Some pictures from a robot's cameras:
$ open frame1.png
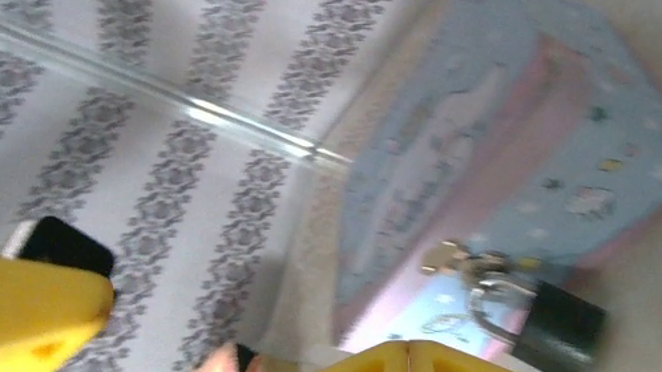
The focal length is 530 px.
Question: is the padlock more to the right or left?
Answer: Right

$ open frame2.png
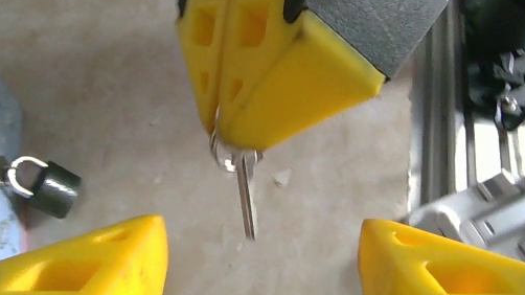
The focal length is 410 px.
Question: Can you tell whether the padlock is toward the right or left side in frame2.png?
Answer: Left

